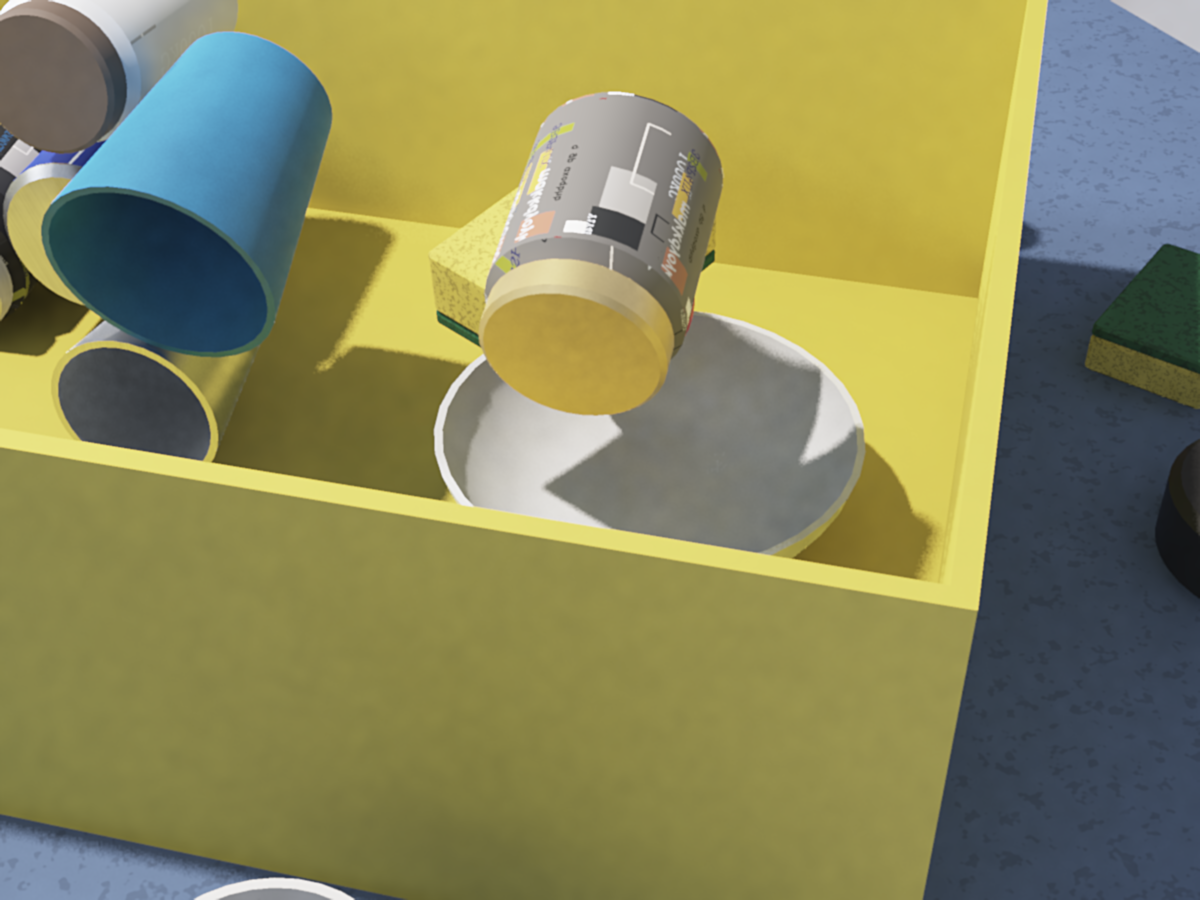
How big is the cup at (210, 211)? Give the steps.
Actual size ≈ 12.5 cm
Endpoints: (111, 324), (322, 85)
Size in pixels = √((322 − 111)² + (324 − 85)²) = 319 px
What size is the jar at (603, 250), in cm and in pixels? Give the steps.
Actual size ≈ 11.0 cm
Endpoints: (551, 408), (654, 100)
Size in pixels = √((654 − 551)² + (408 − 100)²) = 325 px
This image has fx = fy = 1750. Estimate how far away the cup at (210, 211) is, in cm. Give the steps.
Distance = focal length × actual size / size in pixels = 1750 × 12.5 / 319 = 68.6 cm
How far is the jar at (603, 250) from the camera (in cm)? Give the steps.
Distance = focal length × actual size / size in pixels = 1750 × 11.0 / 325 = 59.2 cm
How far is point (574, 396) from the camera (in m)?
0.58
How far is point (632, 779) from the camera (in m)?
0.51
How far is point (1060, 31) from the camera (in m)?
1.07
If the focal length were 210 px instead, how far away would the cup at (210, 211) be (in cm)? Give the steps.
Distance = focal length × actual size / size in pixels = 210 × 12.5 / 319 = 8.2 cm
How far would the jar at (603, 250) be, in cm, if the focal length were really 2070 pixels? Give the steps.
Distance = focal length × actual size / size in pixels = 2070 × 11.0 / 325 = 70.1 cm
